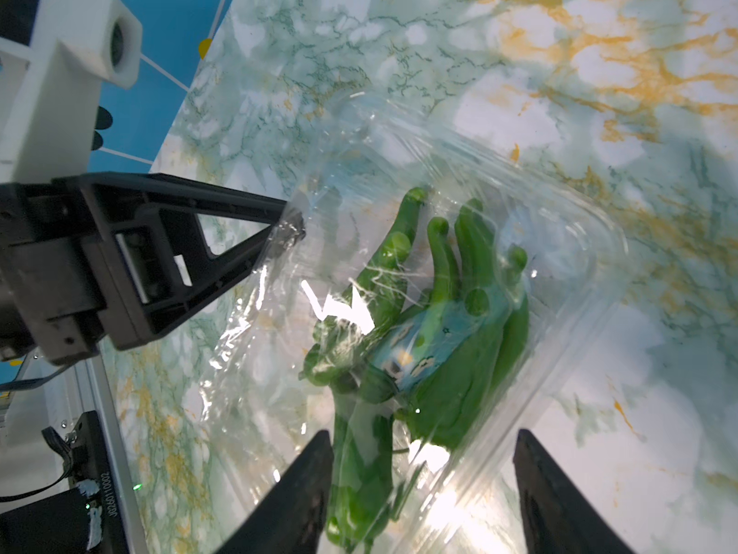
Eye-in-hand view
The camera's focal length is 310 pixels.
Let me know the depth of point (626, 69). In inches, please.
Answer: 5.0 inches
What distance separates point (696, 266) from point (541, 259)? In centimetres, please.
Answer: 5.9 centimetres
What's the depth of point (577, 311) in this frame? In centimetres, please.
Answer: 13.1 centimetres
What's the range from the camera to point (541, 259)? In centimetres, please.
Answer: 14.2 centimetres
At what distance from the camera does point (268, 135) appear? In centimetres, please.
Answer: 27.4 centimetres
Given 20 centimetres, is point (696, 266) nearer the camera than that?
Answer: yes
